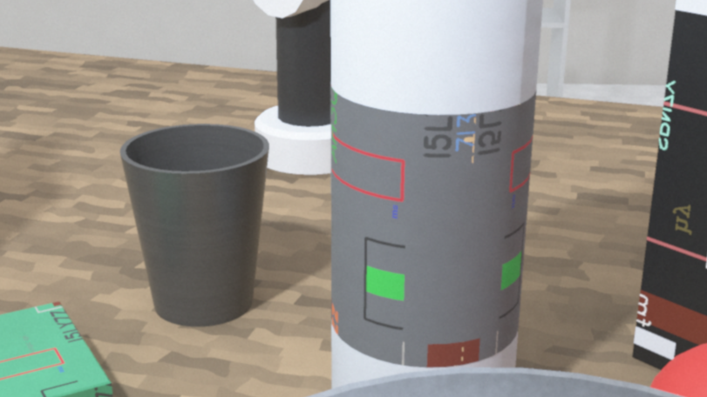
Prompt: Is the spot at pixel [526, 333] located more distant from the camera compared to the spot at pixel [424, 261]?
Response: Yes.

Prompt: farther from camera: the spot at pixel [389, 246] than the cup at [198, 218]?
Response: No.

Prompt: Range to the spot at pixel [105, 198]? Answer in millimeters. Number only.
Response: 731

Prompt: Could you estimate how much farther the spot at pixel [270, 140] is from the camera than the spot at pixel [278, 341]? Answer in millimeters. Number only.
Response: 217

Prompt: So how far away from us is the spot at pixel [681, 306] in this picture? Answer in millimeters. Number only.
Response: 505

